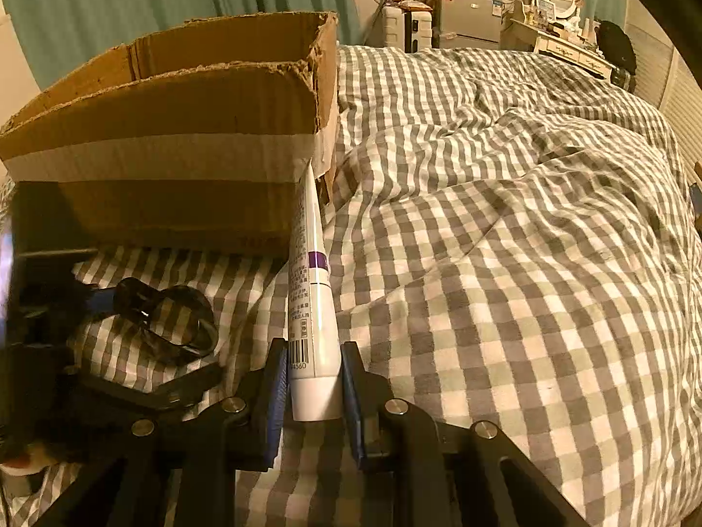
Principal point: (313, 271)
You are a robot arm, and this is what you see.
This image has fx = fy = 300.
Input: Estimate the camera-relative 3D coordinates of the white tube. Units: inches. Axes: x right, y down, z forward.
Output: (0.0, 0.2, 4.5)
